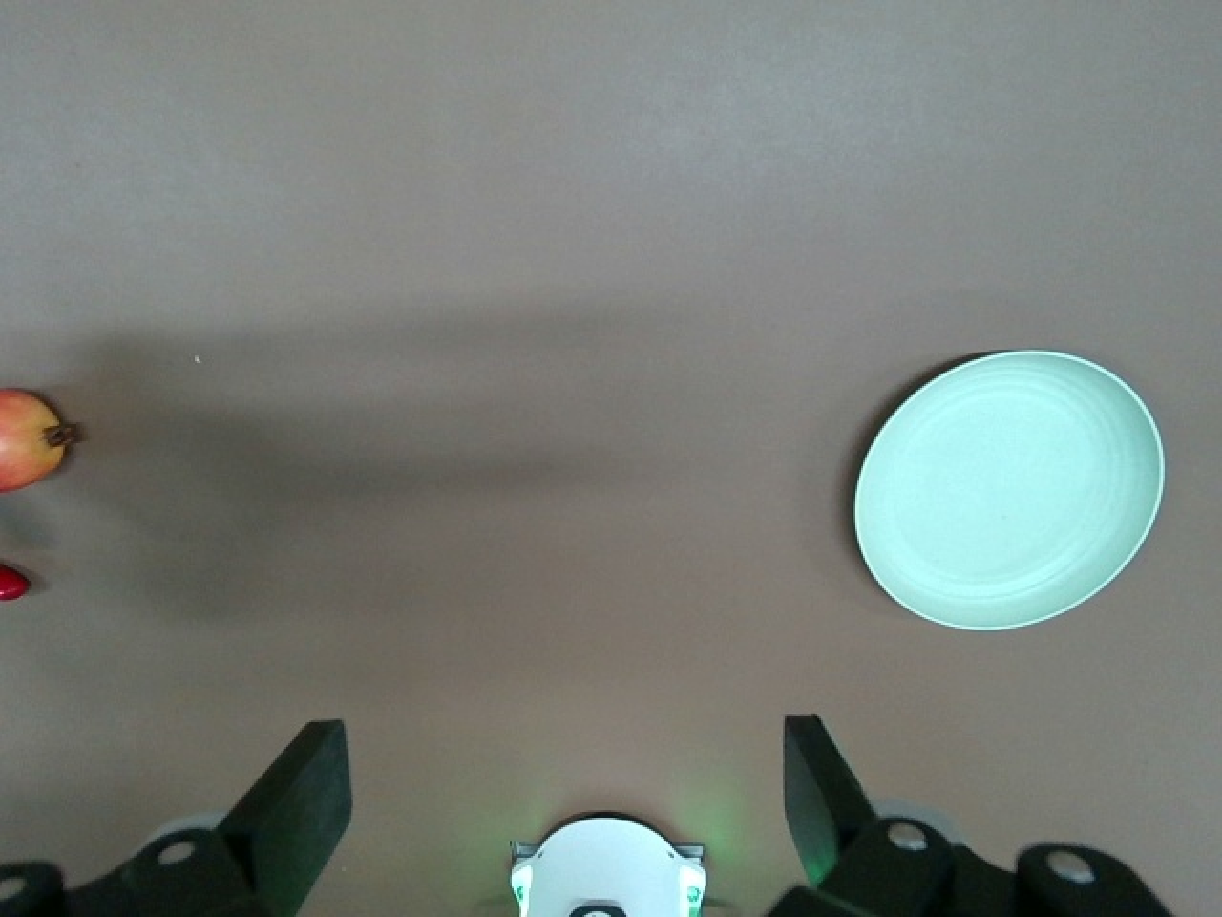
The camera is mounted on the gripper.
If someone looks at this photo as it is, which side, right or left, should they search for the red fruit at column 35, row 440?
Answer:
left
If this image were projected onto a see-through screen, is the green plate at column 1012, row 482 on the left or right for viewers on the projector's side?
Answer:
right
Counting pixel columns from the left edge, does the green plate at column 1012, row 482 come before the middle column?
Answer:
no
